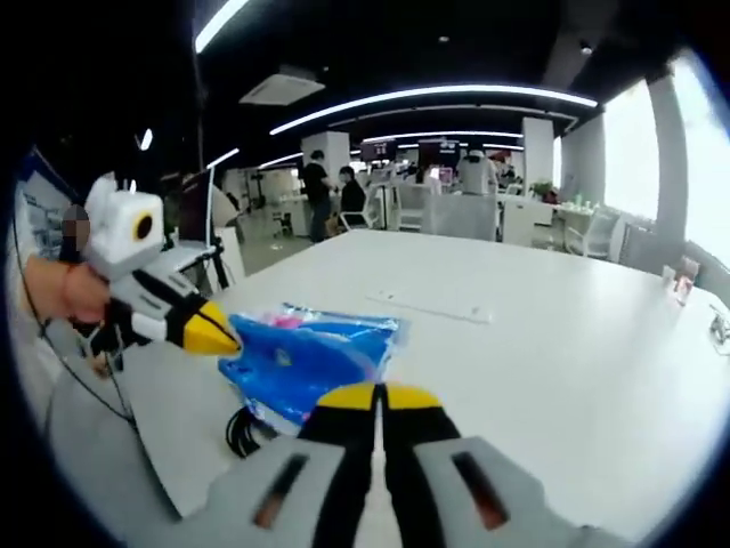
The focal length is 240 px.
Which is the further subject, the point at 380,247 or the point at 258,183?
the point at 258,183

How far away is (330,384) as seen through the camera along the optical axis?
13.7 centimetres

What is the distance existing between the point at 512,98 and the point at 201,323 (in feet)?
17.44

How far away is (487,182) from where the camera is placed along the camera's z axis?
2.27 meters

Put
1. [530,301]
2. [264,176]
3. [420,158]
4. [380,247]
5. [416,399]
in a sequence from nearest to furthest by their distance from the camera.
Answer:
[416,399] → [530,301] → [380,247] → [420,158] → [264,176]

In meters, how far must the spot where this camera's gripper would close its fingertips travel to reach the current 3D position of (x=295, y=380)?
0.07

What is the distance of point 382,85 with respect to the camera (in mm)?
3027

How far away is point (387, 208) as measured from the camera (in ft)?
10.56

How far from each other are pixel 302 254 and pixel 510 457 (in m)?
0.93

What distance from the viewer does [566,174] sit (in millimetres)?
3785

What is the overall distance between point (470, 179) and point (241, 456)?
274.8 centimetres

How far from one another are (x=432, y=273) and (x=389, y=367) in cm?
37.8

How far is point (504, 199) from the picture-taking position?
2553mm

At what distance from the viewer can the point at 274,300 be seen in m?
0.59

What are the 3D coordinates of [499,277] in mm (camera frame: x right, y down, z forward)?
(354, 2, 621)

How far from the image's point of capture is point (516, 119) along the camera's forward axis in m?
3.97

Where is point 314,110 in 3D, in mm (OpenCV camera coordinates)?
(-1230, -3371, 3862)

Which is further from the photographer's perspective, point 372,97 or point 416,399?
point 372,97

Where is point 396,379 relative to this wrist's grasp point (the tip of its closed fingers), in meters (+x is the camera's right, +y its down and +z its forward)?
(0.021, 0.099, 0.209)

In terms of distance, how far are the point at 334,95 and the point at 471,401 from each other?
15.290 ft

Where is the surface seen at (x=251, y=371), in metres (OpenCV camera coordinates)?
(-0.092, 0.070, 0.151)

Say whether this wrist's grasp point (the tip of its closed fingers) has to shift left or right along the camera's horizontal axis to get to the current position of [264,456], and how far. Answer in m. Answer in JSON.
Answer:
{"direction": "left", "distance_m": 0.045}

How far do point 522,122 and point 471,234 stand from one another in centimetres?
477.7

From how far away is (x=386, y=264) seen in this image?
76.6 centimetres

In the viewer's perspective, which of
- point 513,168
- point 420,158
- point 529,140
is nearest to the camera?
point 420,158

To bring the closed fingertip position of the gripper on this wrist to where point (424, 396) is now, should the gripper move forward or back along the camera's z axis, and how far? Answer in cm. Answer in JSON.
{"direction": "back", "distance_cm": 3.0}

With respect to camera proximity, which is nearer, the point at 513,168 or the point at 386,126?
the point at 513,168
